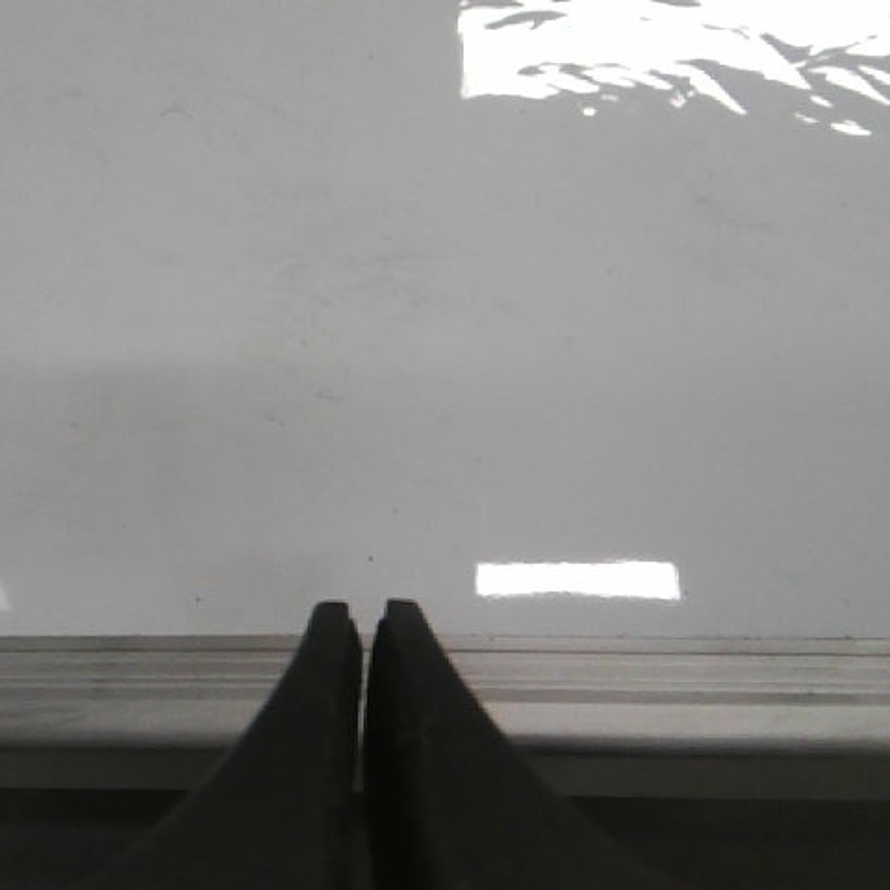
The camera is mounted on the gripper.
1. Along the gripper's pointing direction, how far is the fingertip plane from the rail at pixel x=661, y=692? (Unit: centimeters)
4.3 centimeters.
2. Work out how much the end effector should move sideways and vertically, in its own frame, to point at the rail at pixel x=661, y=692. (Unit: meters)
Right: 0.056 meters / down: 0.038 meters.
